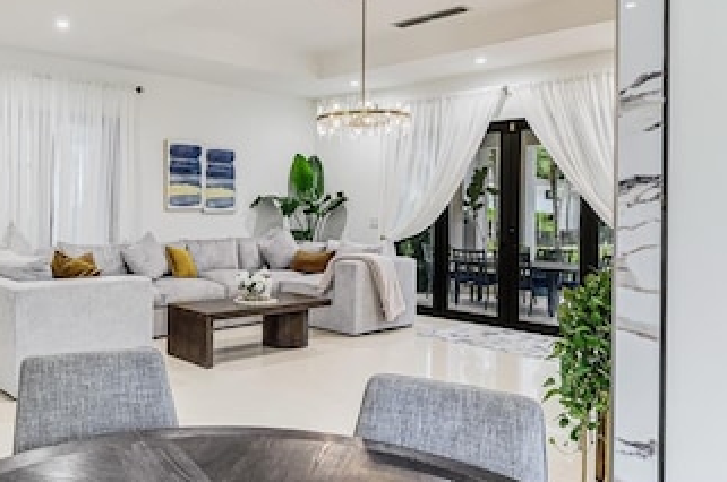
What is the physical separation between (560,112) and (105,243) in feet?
14.9

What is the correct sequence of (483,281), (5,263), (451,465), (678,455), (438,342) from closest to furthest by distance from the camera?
1. (451,465)
2. (678,455)
3. (5,263)
4. (438,342)
5. (483,281)

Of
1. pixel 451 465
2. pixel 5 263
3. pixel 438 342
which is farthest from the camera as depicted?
pixel 438 342

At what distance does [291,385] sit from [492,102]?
4036 millimetres

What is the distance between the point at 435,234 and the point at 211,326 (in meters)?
3.54

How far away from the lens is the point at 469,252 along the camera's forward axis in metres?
7.67

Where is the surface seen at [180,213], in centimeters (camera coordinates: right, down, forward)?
(-202, -30, 709)

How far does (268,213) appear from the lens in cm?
810

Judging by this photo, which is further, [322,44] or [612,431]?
[322,44]

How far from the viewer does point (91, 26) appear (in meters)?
5.02

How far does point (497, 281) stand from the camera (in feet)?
24.4

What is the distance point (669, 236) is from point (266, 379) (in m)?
3.16

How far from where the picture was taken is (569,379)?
2626 mm

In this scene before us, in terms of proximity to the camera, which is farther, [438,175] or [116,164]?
[438,175]

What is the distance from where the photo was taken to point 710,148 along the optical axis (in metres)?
2.04

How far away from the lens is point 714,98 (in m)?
2.03

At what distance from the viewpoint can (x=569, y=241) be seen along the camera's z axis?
7.09 m

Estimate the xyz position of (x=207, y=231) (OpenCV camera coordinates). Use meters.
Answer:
(-1.80, -0.11, 7.44)

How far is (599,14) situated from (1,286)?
481 cm

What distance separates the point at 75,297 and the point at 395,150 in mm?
4573

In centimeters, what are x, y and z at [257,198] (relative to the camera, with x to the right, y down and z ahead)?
(-130, -52, 794)

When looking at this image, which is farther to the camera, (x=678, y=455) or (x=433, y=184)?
(x=433, y=184)

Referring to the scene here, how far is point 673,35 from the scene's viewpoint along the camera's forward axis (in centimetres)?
208
